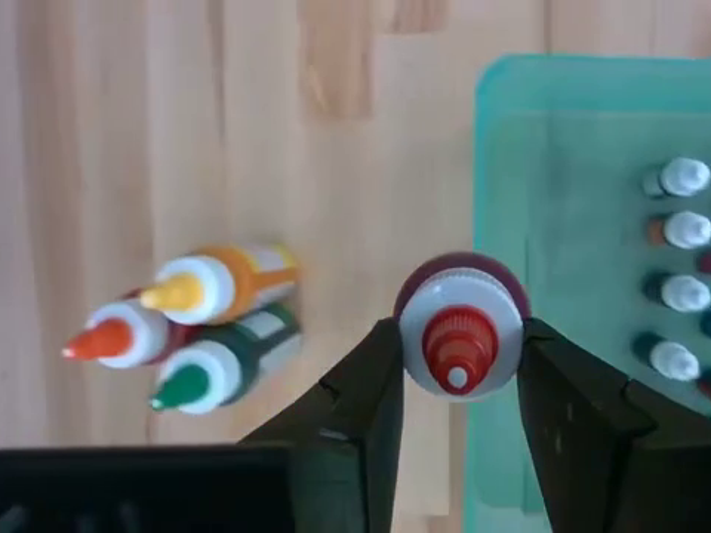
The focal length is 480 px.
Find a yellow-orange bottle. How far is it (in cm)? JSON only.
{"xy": [222, 280], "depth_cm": 19.6}
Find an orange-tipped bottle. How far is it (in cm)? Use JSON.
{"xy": [131, 338], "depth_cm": 19.1}
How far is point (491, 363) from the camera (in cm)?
9.4
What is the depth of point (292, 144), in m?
0.281
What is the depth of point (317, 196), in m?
0.282
